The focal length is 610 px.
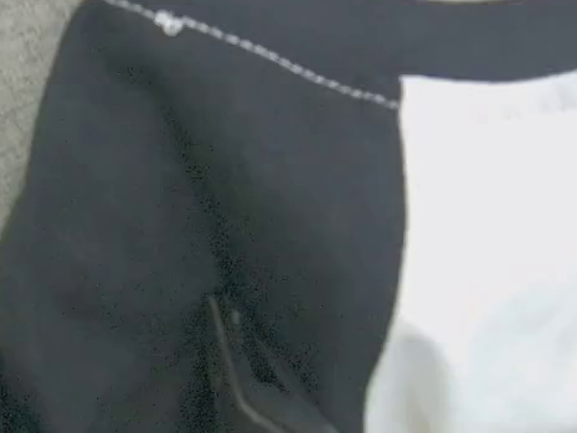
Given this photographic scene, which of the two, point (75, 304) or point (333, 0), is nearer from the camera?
point (75, 304)

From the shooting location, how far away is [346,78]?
0.411 feet

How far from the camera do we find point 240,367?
92mm

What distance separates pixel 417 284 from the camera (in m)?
0.12

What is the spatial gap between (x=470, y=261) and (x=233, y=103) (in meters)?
0.06

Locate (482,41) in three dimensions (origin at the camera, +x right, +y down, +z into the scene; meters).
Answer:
(0.037, -0.035, 0.142)

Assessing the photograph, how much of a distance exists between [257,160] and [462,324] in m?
0.05

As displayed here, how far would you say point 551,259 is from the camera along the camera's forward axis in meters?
0.14

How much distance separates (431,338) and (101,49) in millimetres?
81

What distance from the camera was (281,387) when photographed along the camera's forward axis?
8.8 centimetres

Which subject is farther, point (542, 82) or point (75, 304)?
point (542, 82)

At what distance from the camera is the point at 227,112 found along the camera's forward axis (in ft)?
0.37

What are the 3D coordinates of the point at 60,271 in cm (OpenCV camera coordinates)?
(-3.8, 0.9, 9.9)

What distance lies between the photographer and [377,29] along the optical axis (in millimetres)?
135

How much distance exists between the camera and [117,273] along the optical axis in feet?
0.34

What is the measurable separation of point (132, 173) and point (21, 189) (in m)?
0.02

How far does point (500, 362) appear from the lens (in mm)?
130

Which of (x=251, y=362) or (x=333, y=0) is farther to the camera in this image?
(x=333, y=0)

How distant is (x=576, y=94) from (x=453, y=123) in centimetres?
2.8

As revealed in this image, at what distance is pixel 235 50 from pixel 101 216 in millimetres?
39

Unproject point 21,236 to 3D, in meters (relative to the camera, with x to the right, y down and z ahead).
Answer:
(-0.045, 0.003, 0.098)
